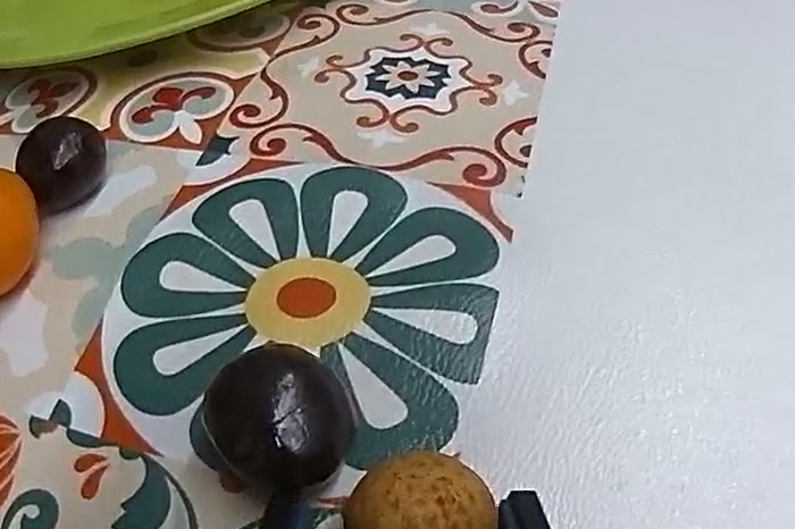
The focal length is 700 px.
Q: If this photo were mirrored top-to-bottom, would the brown speckled fruit at (420, 521) appear on the right or left of the dark round fruit at (275, 409)?
A: Right.
Q: If a cloth is pulled across the picture starting from the right edge, which gets covered first: the dark round fruit at (275, 409) or the brown speckled fruit at (420, 521)?
A: The brown speckled fruit.
